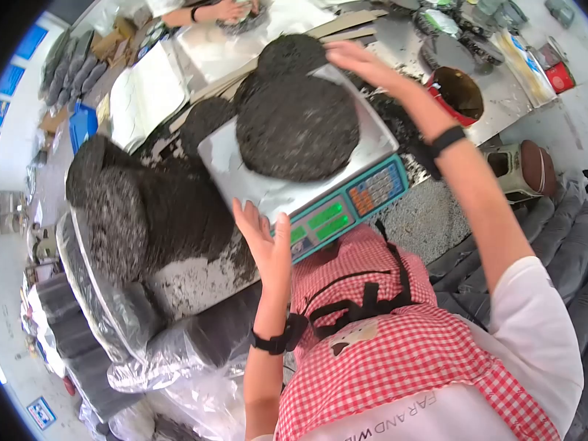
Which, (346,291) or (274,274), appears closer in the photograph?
(274,274)

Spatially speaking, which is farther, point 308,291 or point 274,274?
point 308,291

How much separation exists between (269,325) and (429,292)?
29.4 centimetres

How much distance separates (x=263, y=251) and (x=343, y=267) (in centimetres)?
20.4

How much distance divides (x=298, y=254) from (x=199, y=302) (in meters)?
0.45

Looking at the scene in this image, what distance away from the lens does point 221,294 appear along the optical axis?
0.67 m

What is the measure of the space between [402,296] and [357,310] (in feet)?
0.27

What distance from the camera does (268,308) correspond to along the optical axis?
0.31 m

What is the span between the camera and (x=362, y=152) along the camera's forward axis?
15.09 inches

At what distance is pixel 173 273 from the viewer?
27.39 inches

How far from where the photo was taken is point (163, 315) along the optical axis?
2.330ft

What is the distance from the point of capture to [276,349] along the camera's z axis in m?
0.31

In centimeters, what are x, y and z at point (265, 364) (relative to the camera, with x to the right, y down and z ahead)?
(-4.8, 22.0, 29.7)

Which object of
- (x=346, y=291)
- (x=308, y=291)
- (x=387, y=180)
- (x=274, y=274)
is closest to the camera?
(x=274, y=274)

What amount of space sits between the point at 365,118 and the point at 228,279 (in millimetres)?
578

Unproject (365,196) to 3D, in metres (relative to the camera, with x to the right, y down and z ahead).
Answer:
(0.137, -0.048, 0.425)

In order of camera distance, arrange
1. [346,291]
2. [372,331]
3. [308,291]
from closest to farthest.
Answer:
[372,331] → [346,291] → [308,291]

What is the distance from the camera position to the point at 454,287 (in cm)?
85.0

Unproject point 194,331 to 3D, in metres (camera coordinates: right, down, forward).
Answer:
(-0.335, 0.356, 0.626)

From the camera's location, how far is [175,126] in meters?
0.67

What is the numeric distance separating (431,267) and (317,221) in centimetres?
111.8

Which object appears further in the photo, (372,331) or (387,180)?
(387,180)

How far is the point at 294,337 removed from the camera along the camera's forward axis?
1.164 ft
